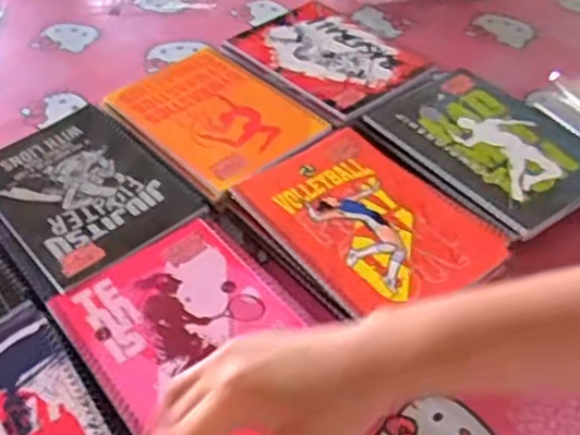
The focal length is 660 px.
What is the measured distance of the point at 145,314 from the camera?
1.670ft

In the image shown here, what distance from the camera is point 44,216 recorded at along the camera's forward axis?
1.879 feet

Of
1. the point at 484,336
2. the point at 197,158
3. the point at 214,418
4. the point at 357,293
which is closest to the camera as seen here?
the point at 214,418

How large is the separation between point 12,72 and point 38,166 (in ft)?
0.74

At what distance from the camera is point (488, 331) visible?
341 mm

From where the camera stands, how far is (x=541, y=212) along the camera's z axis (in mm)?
611

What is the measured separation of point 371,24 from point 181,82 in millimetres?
283

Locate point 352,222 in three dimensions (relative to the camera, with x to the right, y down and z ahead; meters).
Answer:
(0.053, 0.004, 0.585)

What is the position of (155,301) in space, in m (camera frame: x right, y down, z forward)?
(-0.106, 0.066, 0.517)

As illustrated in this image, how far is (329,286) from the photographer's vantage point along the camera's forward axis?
1.760 ft

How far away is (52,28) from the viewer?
0.84 metres

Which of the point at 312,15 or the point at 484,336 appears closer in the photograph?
the point at 484,336

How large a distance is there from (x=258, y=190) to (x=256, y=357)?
299mm

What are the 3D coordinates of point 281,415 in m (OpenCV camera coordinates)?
(-0.004, 0.090, 0.307)

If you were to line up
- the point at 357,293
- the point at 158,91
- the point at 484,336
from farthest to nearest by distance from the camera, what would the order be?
the point at 158,91, the point at 357,293, the point at 484,336

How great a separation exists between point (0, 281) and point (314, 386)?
0.32m

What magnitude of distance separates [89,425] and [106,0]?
2.127 ft

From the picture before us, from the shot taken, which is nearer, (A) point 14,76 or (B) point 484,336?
(B) point 484,336

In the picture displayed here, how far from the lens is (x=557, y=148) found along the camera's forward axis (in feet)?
2.18

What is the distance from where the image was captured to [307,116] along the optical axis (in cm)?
68.7

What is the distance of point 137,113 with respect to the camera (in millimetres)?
673

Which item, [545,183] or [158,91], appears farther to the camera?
[158,91]

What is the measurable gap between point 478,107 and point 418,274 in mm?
238
